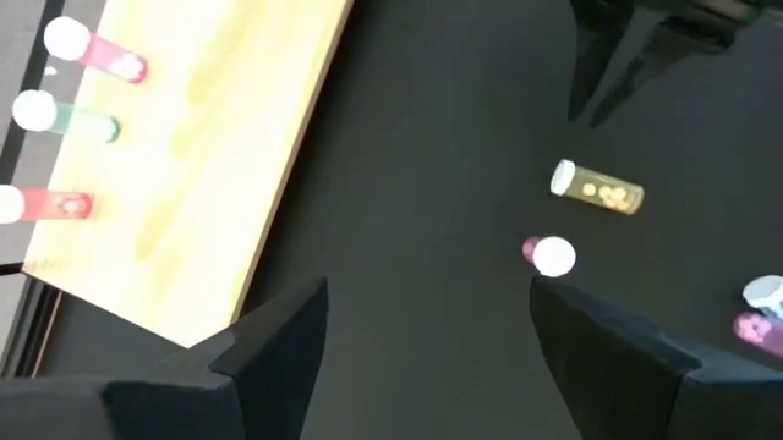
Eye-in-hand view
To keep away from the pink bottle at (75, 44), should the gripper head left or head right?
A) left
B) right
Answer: B)
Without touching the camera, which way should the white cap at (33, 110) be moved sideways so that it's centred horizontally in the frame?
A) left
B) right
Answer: B)
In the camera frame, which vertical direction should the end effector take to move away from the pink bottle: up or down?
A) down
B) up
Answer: A)
